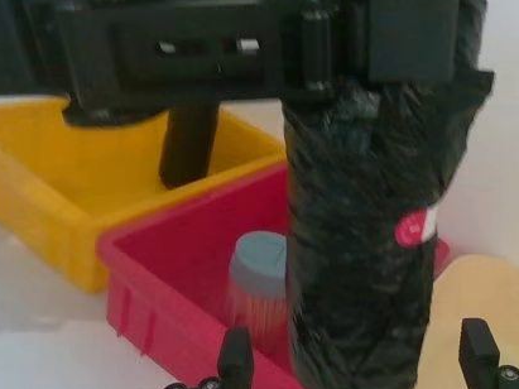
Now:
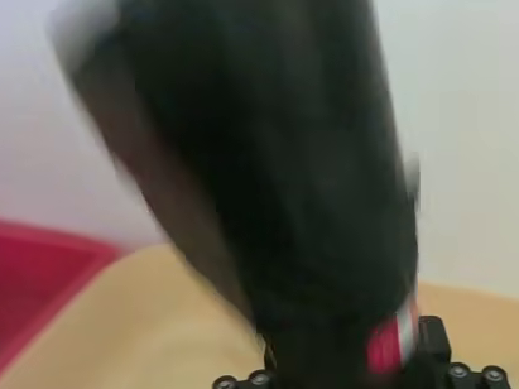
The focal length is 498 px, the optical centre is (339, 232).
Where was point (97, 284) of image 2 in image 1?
[451, 272]
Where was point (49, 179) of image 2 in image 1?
hidden
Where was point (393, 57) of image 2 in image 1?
out of view
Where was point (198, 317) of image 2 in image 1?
hidden
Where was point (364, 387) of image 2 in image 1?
moved
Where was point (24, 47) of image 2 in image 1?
hidden
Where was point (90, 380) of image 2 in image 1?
hidden
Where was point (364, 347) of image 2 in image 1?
on the gripper
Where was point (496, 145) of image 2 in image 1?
out of view
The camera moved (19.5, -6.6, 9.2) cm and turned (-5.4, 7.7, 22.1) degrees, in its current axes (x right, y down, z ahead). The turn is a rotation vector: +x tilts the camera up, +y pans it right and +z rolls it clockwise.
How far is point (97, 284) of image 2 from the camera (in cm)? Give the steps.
In image 1: (451, 272)
Lens distortion: small
Without the rotation = (451, 272) rotated by (5.4, -7.7, -22.1) degrees = (382, 194)
Shift in x = 382 − 97 = 285 px
Pixels from centre = 382 − 339 = 43 px
Depth = (focal length × move right − pixels from centre × move ahead) ÷ shift = (498 × 19.5 − 43 × 9.2) ÷ 285 = (9711 − 395.6) ÷ 285 = 9315.4 ÷ 285 = 32.7 cm
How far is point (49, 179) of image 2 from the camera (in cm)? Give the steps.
In image 1: hidden, so can't triangulate
Depth ≈ 35.7 cm
